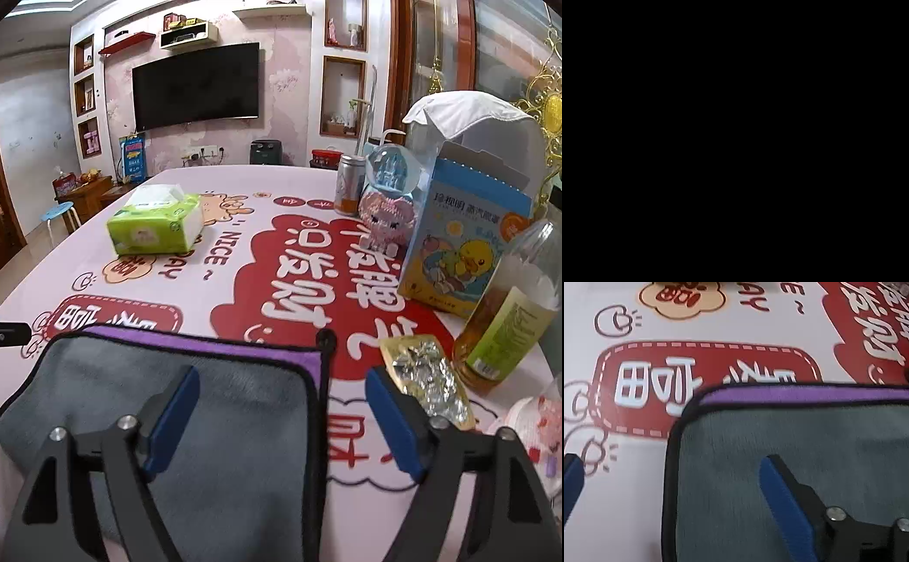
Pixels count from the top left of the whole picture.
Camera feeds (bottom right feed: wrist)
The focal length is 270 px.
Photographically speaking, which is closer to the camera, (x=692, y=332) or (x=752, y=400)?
(x=752, y=400)

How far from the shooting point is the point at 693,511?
0.567ft

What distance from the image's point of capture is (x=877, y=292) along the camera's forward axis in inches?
14.18

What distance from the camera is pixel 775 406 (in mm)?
224

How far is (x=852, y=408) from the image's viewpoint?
0.24 metres

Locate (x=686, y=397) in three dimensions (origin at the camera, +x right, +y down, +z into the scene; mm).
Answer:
(-41, -20, 219)

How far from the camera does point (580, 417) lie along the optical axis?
0.19 meters

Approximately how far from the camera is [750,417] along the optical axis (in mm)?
215

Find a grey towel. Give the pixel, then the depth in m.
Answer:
(810, 467), 0.211 m

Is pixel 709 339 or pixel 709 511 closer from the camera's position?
pixel 709 511

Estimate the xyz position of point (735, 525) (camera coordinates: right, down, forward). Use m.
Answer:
(0.003, 0.072, 0.179)

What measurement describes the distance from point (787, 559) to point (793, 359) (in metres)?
0.18

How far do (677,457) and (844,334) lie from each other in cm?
24.0

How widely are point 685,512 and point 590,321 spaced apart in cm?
20.5

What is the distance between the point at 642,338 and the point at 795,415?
0.16 meters

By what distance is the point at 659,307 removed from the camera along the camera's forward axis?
0.25 meters

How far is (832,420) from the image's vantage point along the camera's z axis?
23.3 cm

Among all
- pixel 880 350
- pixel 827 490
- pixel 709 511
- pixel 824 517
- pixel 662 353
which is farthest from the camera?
pixel 880 350
